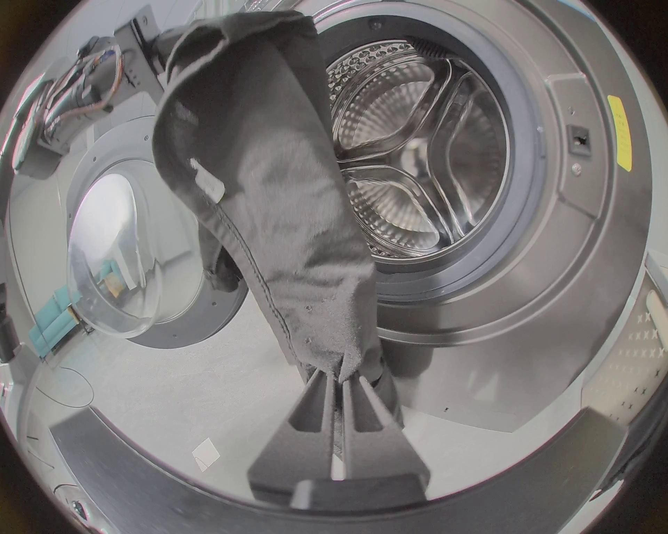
Tell me the distance between the camera and the surface at 431,422. Measure in inches. -> 10.9
Who's closer to the camera, the surface at 422,375 or the surface at 251,397? -> surface at 422,375
What's the range from the camera to the surface at 456,139 in inches? -> 11.0
The surface at 364,136 or the surface at 171,315: which one is farther away from the camera? -> surface at 364,136
Can you tell how far the surface at 279,383 is from the camera in inches? -> 17.6
